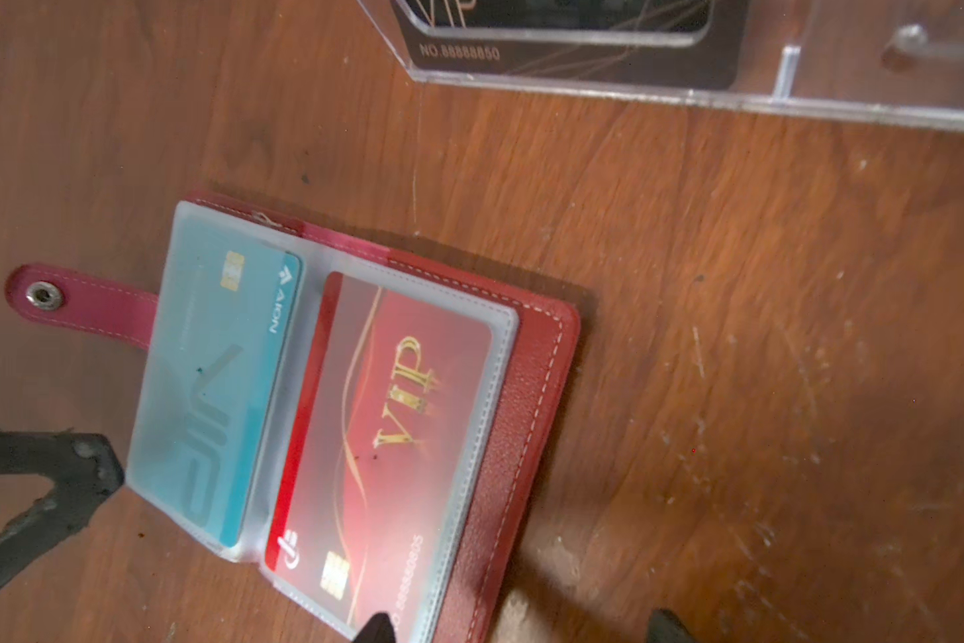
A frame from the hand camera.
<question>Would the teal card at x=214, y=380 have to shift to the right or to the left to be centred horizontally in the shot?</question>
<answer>right</answer>
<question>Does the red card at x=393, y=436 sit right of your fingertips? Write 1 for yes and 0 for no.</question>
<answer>0</answer>
